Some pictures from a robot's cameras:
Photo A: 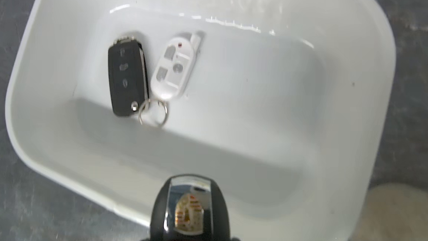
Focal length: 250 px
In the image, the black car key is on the left.
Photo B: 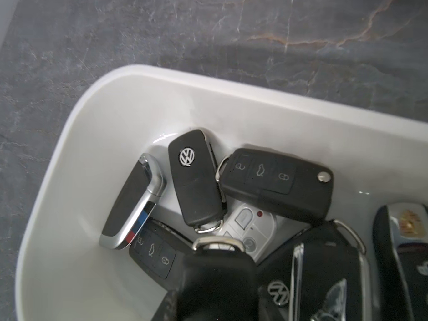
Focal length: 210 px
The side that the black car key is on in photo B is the right.
